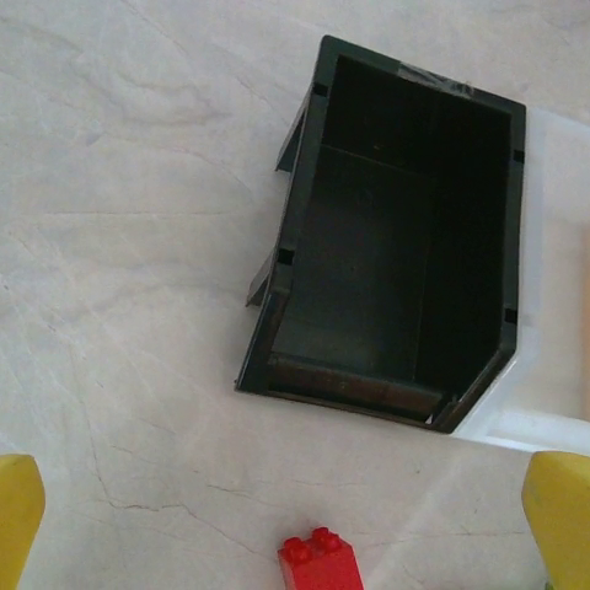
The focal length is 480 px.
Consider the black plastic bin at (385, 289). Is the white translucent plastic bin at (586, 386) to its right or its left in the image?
Right
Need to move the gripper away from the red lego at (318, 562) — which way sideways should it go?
Left
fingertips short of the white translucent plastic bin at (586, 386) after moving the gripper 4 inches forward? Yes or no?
Yes
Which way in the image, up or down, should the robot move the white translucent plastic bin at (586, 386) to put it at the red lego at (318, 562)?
Down
